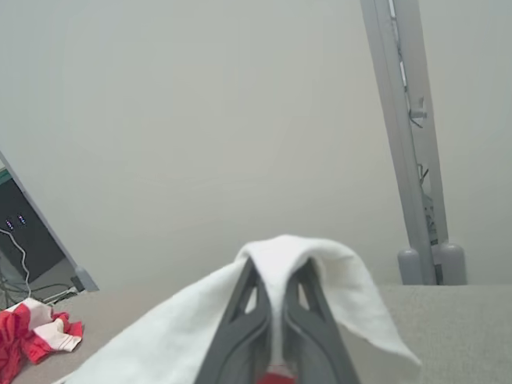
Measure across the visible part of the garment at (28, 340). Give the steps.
Actual span ≈ 8.4 cm
Edge pixels: (9, 307), (40, 361)
Apparent span = √((40 - 9)² + (361 - 307)²) = 62 px
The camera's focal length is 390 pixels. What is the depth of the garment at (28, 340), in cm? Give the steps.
Depth = focal length · actual span / apparent span = 390 · 8.4 / 62 = 52.8 cm
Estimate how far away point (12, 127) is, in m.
0.963
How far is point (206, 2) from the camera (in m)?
0.624
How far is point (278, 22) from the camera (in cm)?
59.9
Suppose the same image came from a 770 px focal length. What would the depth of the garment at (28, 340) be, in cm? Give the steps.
Depth = focal length · actual span / apparent span = 770 · 8.4 / 62 = 104.3 cm
